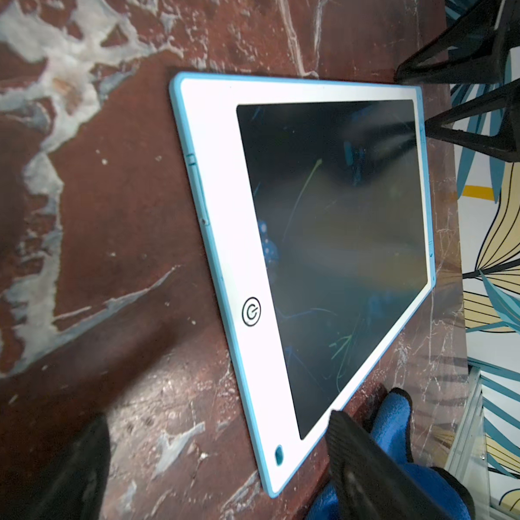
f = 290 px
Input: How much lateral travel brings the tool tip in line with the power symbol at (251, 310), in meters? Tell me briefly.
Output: 0.015 m to the right.
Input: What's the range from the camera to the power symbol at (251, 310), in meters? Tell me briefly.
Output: Looks like 0.137 m.
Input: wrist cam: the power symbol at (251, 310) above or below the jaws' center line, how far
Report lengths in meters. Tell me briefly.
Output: The power symbol at (251, 310) is 0.006 m up.
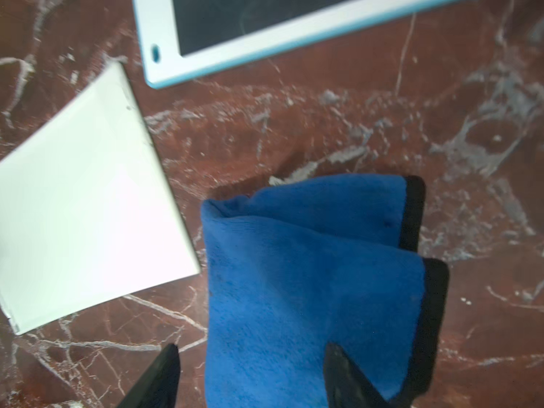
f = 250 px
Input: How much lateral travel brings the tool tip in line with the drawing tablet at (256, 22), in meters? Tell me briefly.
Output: 0.002 m to the right.
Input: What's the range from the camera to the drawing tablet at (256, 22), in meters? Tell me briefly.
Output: Looks like 0.144 m.
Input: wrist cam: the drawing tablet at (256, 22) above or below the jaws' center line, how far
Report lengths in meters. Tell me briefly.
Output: The drawing tablet at (256, 22) is 0.118 m up.
